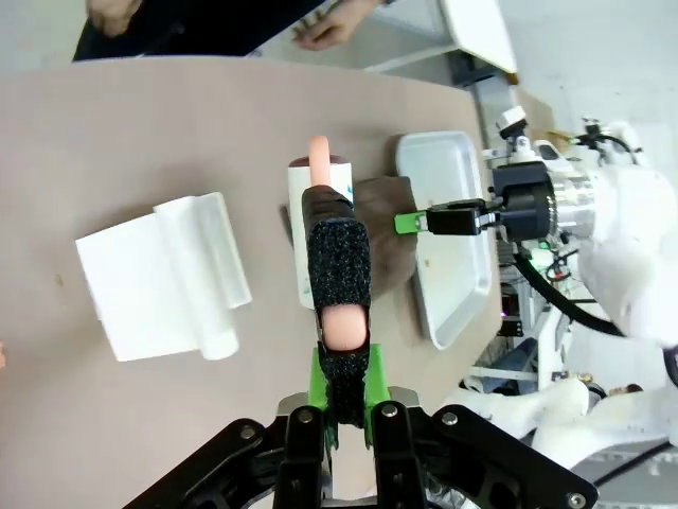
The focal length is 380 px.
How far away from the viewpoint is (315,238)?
107 millimetres

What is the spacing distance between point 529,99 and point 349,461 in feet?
6.963

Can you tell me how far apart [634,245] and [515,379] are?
78.13 inches

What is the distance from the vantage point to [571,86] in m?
2.862

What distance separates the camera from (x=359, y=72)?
1.627ft

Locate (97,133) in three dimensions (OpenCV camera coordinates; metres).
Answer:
(-0.197, -0.112, 0.245)

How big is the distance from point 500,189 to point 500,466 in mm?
337

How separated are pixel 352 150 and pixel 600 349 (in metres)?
3.971

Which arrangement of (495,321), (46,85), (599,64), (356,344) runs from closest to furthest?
(356,344) < (46,85) < (495,321) < (599,64)

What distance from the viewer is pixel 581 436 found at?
677 millimetres

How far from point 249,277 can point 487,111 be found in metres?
3.607

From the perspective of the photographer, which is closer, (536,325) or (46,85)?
(46,85)

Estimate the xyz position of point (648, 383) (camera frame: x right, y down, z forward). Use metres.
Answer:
(3.193, 1.149, 3.030)

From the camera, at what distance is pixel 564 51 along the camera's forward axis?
2.766m

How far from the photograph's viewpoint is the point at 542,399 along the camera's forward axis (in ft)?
2.654

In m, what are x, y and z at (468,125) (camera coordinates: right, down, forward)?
(0.281, -0.340, 0.803)

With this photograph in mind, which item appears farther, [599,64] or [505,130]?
[599,64]

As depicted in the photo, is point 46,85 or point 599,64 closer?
point 46,85

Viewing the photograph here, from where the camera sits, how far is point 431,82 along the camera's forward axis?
8.800 ft

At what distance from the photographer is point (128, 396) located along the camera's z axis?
0.269 metres

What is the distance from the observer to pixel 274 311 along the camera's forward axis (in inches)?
15.37

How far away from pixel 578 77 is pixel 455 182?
3284 millimetres

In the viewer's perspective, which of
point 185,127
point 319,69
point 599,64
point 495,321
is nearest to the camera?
point 185,127
